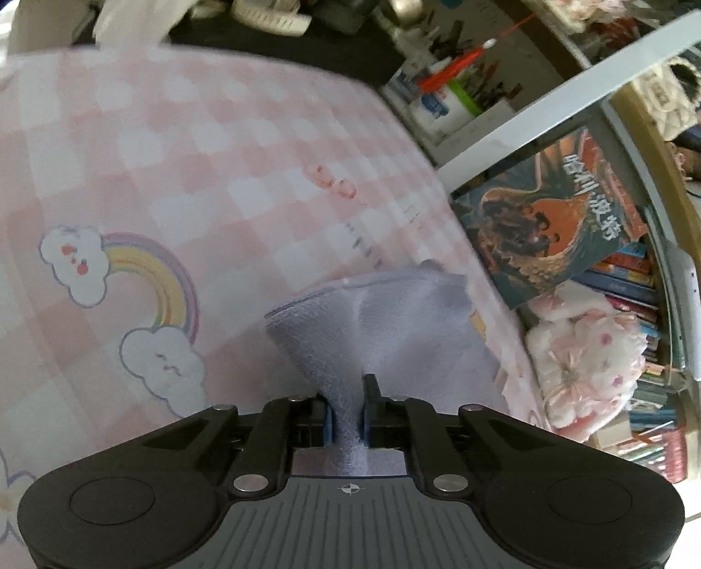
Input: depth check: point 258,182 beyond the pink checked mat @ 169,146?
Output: Yes
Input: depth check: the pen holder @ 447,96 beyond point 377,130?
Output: Yes
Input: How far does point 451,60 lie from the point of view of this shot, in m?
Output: 0.52 metres
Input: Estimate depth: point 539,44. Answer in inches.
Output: 20 inches
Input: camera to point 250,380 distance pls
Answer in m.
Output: 0.15 metres
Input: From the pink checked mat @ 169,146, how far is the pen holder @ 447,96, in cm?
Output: 45 centimetres
